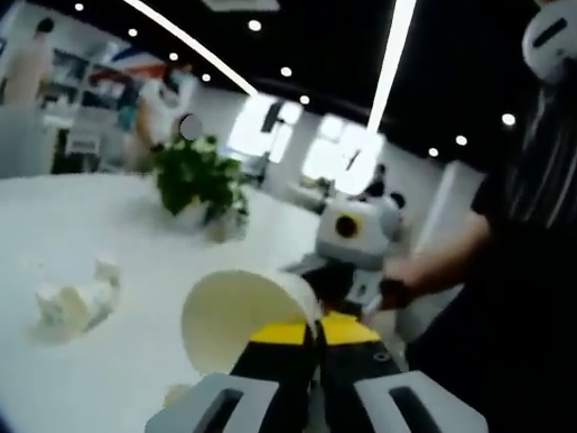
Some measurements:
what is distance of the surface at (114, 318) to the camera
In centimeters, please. 32.2 cm
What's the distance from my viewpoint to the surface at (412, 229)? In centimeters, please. 478.0 cm
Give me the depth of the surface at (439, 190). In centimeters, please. 441.9 cm
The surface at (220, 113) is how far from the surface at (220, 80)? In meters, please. 0.998 m
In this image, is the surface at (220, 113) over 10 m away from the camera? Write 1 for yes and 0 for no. 0
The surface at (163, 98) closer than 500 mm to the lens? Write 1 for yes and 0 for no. 0
